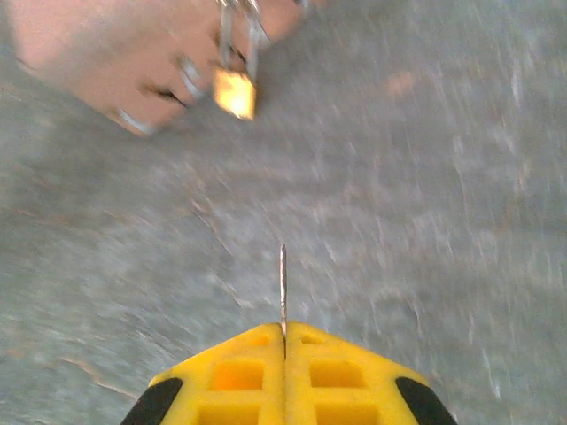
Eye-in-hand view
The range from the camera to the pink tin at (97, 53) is 196 mm.
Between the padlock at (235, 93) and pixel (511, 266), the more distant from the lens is the padlock at (235, 93).
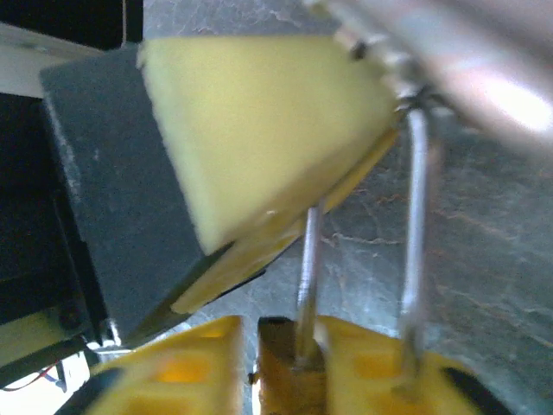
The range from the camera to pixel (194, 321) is 200 mm.
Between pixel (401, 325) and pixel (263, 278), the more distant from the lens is pixel (263, 278).
